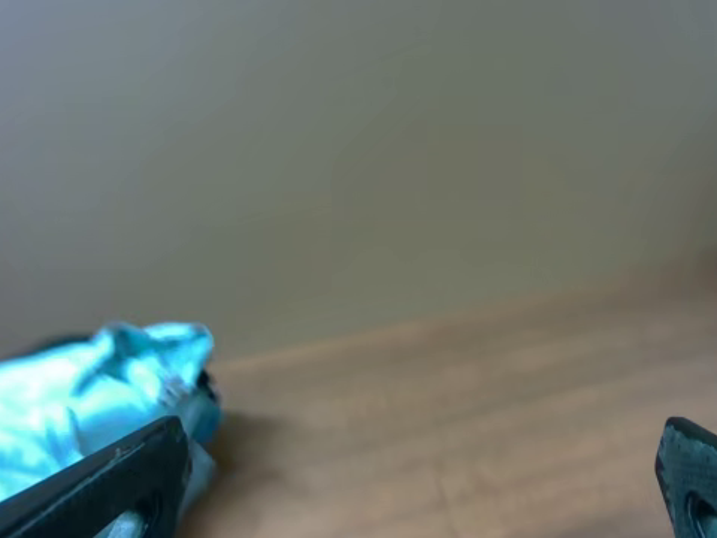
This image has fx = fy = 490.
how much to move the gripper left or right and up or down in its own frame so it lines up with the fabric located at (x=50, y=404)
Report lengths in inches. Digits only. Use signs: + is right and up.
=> -11.0, -6.8
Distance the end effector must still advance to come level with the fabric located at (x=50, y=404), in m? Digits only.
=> 0.204
